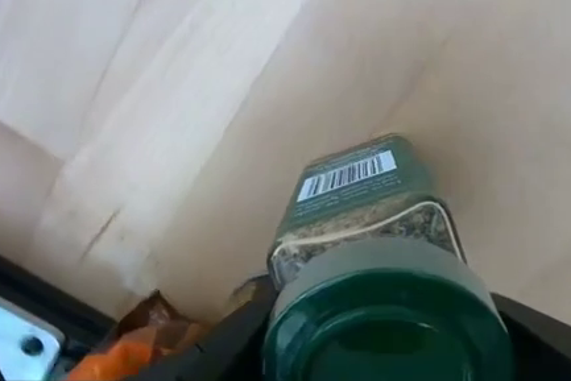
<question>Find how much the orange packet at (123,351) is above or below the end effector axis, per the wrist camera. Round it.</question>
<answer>down 4 centimeters</answer>
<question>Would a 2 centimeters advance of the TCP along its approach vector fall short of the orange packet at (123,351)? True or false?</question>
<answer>true</answer>
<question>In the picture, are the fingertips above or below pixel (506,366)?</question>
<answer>above</answer>
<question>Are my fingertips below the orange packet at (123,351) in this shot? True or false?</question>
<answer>false</answer>
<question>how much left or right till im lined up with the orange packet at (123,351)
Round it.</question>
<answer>left 9 centimeters</answer>
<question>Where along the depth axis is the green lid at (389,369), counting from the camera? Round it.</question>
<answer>7 centimeters</answer>
